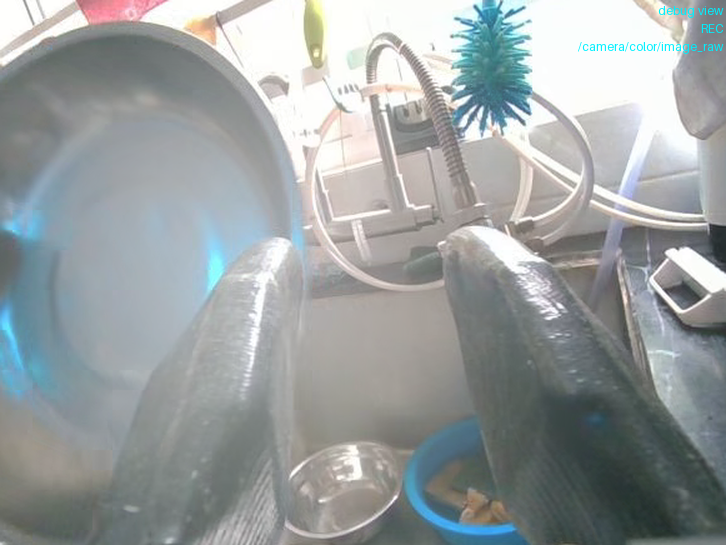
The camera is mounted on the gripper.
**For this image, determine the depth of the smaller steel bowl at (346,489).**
About 0.579 metres.

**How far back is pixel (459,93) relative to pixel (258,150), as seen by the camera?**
About 0.194 metres.

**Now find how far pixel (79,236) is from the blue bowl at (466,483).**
About 0.466 metres.

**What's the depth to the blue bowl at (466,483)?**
About 0.530 metres.

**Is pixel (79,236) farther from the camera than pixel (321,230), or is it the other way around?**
Pixel (321,230).

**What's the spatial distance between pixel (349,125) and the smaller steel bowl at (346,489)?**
About 0.428 metres.

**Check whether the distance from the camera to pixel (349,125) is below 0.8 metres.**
Yep.

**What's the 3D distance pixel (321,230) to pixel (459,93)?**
About 0.229 metres.

